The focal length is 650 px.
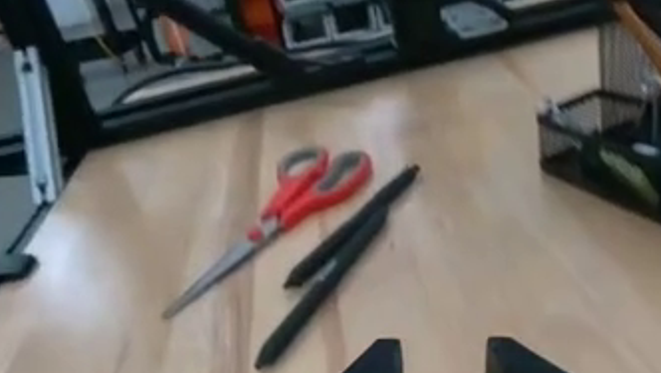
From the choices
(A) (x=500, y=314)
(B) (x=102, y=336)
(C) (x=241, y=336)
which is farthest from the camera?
(B) (x=102, y=336)

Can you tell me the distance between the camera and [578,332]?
0.895 feet

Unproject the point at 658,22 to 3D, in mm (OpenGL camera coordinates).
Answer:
(182, 91, -354)

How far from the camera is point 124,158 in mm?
627

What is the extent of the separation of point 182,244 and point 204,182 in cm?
9.5

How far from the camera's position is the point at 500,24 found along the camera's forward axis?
646mm

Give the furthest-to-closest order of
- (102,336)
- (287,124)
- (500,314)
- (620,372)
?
(287,124), (102,336), (500,314), (620,372)

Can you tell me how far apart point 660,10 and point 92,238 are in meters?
0.403

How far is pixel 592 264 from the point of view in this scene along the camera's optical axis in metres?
0.314

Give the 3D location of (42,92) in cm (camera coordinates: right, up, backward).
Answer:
(-25.8, 8.2, -61.0)

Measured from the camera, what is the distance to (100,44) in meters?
3.987

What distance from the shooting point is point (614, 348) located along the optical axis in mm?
259

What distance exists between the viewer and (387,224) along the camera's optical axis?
398 millimetres

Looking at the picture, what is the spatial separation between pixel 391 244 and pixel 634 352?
0.512 ft

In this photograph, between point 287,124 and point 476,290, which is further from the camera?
point 287,124

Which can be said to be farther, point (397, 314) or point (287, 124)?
point (287, 124)

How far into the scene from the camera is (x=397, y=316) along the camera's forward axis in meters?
0.315

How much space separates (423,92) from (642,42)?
0.804 ft

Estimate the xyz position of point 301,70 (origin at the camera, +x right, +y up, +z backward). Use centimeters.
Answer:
(-2.7, 11.2, -65.1)

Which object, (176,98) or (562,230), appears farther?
(176,98)

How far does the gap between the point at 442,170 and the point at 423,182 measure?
1.9 centimetres

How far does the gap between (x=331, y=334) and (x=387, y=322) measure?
2.8cm

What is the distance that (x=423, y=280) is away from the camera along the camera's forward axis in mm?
337
